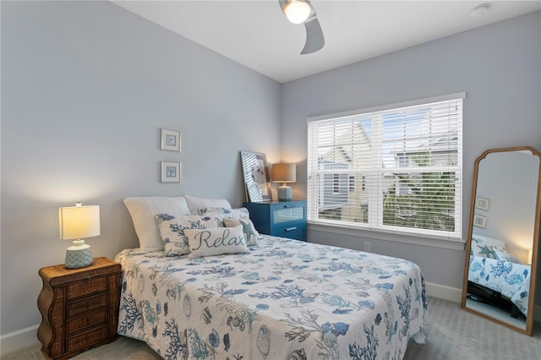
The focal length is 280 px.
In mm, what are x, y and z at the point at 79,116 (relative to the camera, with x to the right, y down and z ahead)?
(-1544, -517, 2252)

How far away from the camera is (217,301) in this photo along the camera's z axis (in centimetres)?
143

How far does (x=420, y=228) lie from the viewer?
3.13 meters

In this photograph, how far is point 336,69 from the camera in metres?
3.72

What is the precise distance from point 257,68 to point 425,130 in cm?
225

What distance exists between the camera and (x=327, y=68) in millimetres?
3721

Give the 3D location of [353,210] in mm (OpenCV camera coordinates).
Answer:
(1091, 393, 3641)

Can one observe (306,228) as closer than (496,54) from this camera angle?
No

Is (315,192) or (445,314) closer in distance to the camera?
(445,314)

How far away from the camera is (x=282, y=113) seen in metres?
4.32

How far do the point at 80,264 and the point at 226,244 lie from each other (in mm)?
1030

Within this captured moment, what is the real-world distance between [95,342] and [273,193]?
269 centimetres

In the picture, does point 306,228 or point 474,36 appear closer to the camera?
point 474,36

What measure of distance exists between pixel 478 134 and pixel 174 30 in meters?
3.24

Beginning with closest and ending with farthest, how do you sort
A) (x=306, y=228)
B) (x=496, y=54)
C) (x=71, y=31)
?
(x=71, y=31) → (x=496, y=54) → (x=306, y=228)

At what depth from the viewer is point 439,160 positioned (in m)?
3.00

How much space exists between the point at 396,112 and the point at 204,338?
3.06 meters

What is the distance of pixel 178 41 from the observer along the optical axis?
2939 mm

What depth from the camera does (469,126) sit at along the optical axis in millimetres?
2805

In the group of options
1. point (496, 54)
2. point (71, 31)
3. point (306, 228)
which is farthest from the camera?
point (306, 228)

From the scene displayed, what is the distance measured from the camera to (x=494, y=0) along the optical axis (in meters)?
2.34

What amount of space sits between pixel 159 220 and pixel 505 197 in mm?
3092

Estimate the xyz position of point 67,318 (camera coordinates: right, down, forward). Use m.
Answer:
(-1.34, 0.91, 1.84)
